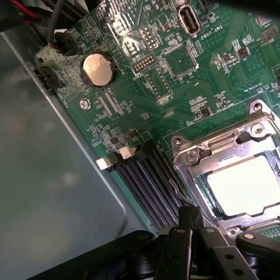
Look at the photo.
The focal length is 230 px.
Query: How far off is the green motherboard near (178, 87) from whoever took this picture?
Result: 5.8 inches
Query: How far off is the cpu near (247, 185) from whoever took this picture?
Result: 6.1 inches
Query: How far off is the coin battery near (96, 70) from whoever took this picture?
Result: 5.7 inches
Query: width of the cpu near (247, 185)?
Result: 1.7 inches
